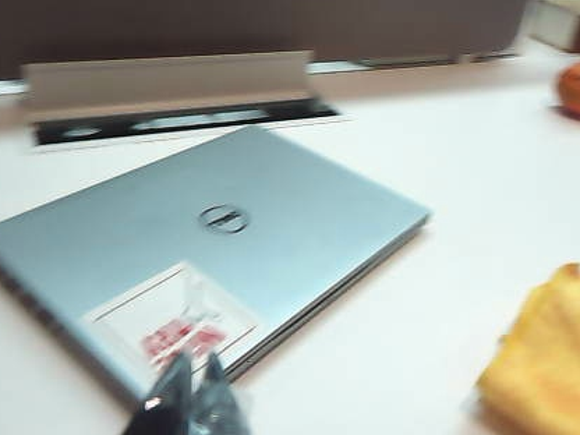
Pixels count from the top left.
Measured from the fingertips, the laptop seen at (220, 244) is 41.4 cm away.
